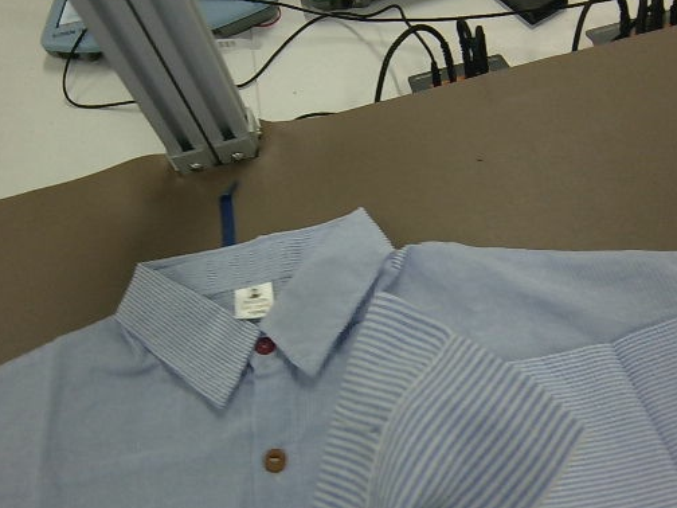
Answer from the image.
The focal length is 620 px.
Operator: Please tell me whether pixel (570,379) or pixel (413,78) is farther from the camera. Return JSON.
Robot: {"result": "pixel (413,78)"}
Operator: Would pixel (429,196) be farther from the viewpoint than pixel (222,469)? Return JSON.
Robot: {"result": true}
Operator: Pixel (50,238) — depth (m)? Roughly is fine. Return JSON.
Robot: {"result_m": 0.48}
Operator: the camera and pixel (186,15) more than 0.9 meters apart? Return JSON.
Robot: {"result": false}
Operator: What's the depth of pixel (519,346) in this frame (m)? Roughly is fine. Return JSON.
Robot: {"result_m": 0.36}
